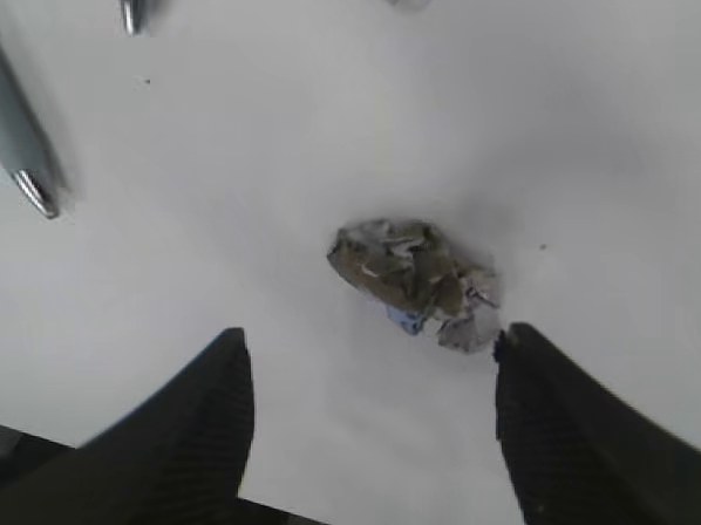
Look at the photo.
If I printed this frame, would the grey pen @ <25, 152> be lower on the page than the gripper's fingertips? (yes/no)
no
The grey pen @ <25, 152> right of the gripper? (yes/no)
no
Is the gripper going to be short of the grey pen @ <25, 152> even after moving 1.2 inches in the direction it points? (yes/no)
yes
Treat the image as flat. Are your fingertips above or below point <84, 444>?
above
